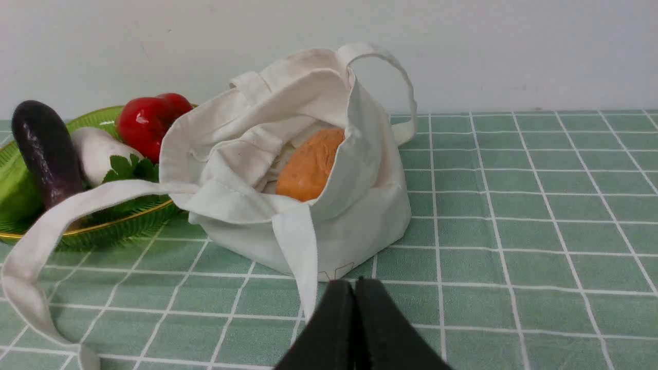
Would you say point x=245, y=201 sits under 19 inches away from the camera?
yes
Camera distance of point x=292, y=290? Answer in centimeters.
around 34.2 centimeters
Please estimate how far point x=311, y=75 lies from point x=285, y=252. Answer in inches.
around 8.4 inches
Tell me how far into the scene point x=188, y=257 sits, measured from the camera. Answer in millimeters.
around 383 millimeters
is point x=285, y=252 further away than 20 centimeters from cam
yes
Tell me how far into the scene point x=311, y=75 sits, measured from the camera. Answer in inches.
around 17.2 inches
